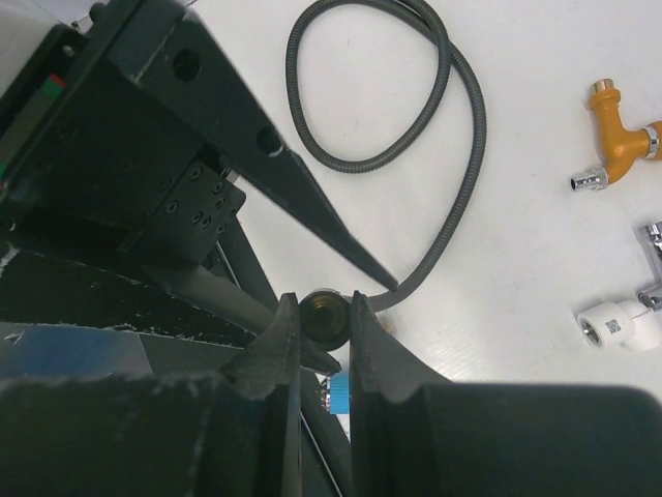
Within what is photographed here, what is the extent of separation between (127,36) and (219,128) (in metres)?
0.029

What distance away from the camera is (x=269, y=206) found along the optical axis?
467 mm

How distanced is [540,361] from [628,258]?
13.5 cm

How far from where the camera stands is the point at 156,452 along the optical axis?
0.100ft

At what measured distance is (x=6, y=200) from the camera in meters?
0.095

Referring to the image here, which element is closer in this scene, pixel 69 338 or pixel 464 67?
pixel 464 67

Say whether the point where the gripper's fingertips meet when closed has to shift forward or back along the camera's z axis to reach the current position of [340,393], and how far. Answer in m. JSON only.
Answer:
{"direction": "forward", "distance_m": 0.234}

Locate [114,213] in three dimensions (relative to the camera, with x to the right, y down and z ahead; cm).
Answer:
(-6.6, -1.2, 12.1)

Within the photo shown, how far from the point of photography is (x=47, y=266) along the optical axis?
9.7cm

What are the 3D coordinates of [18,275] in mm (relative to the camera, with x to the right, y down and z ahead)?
(-73, 5, 93)

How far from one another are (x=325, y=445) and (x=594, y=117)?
1.458ft

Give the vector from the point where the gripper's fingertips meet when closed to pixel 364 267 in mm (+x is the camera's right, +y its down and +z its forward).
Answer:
(14, -12, 6)

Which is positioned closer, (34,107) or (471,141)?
(34,107)

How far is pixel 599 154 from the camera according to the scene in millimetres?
415

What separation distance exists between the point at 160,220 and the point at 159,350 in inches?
14.27

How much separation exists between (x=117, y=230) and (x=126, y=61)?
5.4 centimetres

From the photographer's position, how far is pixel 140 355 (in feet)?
1.514

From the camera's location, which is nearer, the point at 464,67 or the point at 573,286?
the point at 573,286

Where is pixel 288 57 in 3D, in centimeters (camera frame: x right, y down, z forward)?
(-5.3, -23.5, 48.2)

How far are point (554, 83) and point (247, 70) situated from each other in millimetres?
357

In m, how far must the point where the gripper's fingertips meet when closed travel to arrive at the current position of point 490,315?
0.310

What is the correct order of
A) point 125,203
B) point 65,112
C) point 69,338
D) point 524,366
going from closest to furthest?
point 65,112 < point 125,203 < point 524,366 < point 69,338

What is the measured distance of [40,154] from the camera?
95 mm

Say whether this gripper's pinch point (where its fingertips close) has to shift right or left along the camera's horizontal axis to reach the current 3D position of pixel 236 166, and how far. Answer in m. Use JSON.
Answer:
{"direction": "left", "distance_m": 0.027}

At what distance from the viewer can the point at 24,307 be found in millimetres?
98

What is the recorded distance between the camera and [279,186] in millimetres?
128

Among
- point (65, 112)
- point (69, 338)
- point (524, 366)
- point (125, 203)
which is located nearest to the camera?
point (65, 112)
